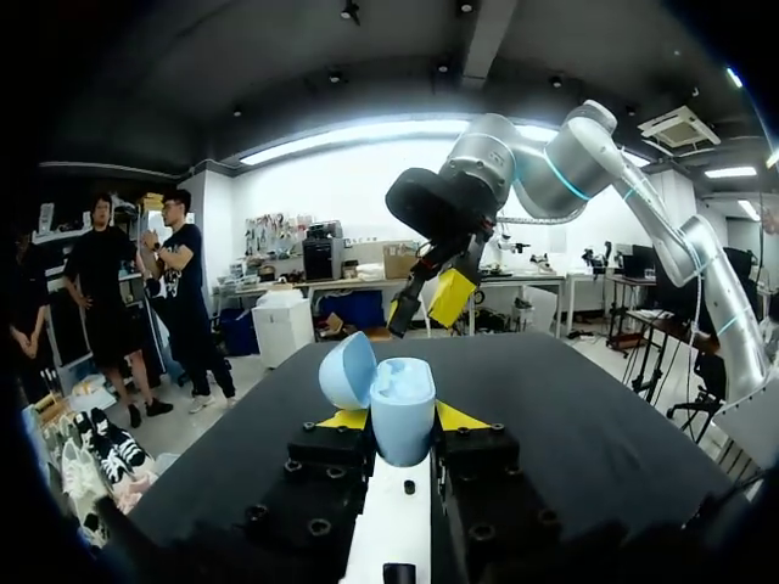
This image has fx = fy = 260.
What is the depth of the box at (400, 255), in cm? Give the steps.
Physical span ≈ 32.5 cm
Edges: (400, 243), (400, 278)
Span in the image = 278 − 243 = 35 px
Distance from the camera = focal length × physical span ÷ span in the image = 260 × 32.5 ÷ 35 = 241.4 cm
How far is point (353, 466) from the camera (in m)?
0.068
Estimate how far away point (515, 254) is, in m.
2.678
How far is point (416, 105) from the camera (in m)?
2.245
